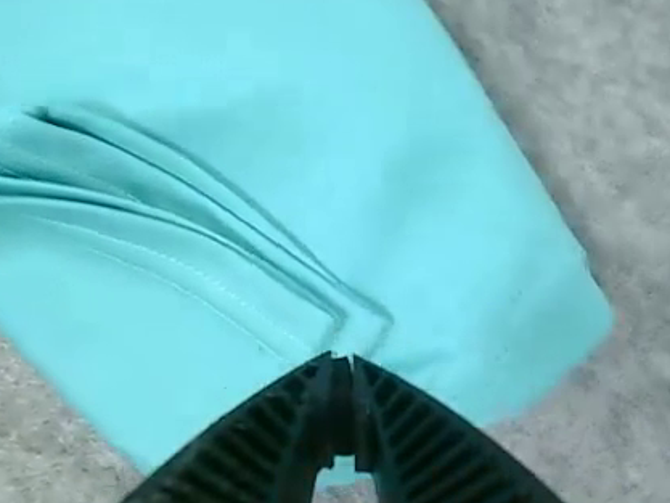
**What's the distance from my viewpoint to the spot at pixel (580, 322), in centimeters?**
about 20.1 cm

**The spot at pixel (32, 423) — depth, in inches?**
about 8.9 in

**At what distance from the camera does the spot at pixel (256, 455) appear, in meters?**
about 0.105 m

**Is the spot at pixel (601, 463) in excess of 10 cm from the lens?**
yes

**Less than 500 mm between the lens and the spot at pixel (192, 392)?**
yes

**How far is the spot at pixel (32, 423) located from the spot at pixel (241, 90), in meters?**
about 0.119 m

